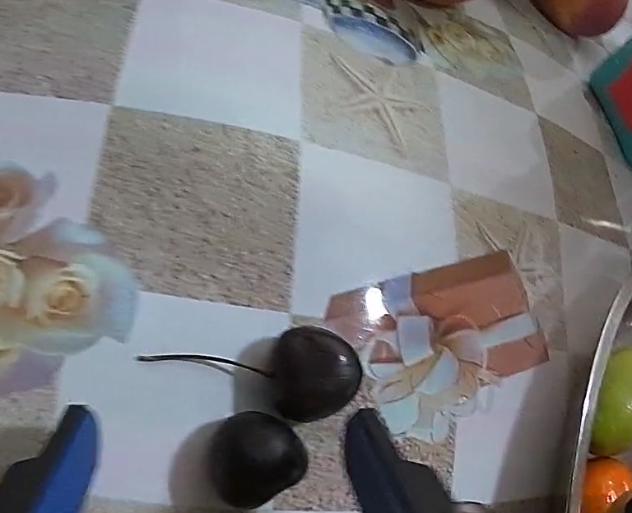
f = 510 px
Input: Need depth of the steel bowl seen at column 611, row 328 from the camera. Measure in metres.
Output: 0.176 m
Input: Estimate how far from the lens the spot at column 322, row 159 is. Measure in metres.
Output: 0.180 m
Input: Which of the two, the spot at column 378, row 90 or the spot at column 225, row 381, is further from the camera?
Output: the spot at column 378, row 90
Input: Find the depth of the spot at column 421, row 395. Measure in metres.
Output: 0.169 m
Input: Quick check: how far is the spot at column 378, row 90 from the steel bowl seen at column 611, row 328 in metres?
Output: 0.135 m
